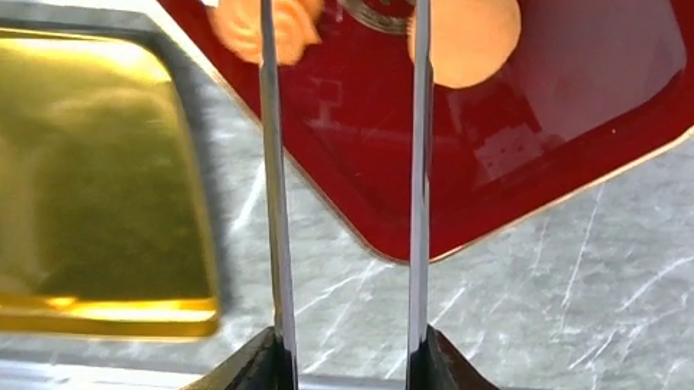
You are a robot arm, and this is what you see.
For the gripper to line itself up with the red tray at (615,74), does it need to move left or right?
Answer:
right
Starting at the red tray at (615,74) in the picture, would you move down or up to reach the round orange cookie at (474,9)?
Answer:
up
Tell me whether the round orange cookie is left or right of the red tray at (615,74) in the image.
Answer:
left
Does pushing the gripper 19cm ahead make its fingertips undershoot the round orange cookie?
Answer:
no
